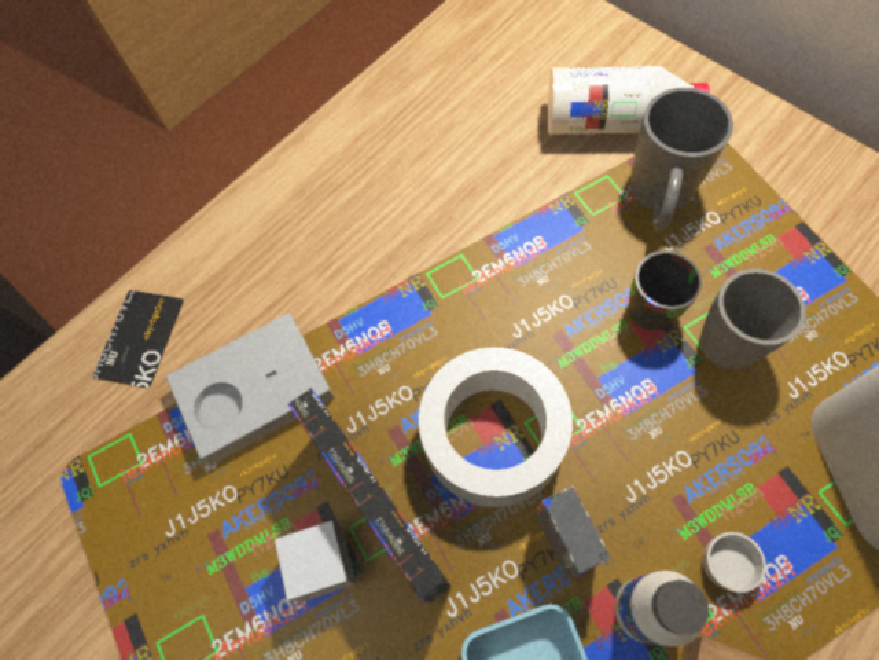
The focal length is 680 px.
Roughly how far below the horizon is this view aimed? About 66 degrees
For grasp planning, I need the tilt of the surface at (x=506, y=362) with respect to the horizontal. About 0 degrees
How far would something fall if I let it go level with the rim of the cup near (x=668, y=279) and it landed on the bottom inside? About 5.4 centimeters
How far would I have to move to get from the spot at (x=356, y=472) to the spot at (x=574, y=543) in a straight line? About 15.1 centimeters
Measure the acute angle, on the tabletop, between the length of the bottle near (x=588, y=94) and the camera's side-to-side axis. About 2 degrees
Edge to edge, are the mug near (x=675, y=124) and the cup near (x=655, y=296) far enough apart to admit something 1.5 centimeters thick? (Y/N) Y
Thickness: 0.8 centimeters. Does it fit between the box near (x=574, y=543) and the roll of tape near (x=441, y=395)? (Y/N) Y
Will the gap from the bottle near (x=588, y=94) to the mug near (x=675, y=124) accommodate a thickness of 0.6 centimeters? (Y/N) Y
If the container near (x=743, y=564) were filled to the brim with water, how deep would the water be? About 1.4 centimeters
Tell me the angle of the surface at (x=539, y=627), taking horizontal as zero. About 0 degrees
